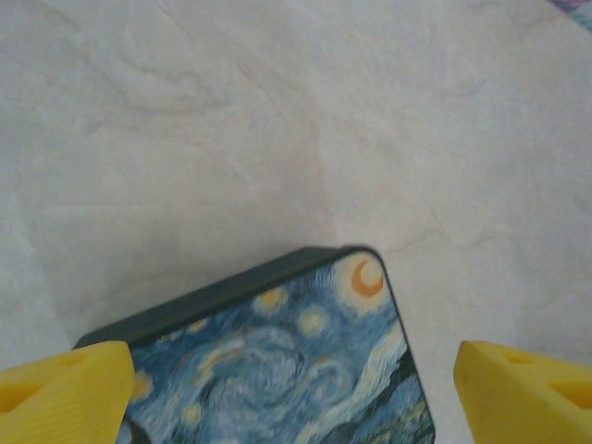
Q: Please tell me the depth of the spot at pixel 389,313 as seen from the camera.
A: 19.8 cm
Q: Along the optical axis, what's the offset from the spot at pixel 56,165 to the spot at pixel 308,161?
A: 5.5 cm
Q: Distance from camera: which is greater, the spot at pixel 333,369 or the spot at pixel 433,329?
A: The spot at pixel 433,329
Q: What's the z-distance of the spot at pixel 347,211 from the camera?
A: 27.6 cm
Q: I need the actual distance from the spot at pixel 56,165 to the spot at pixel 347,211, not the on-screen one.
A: 19.3 cm
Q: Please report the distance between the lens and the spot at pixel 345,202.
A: 27.5 cm
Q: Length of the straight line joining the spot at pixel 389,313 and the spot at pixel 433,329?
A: 12.6 cm
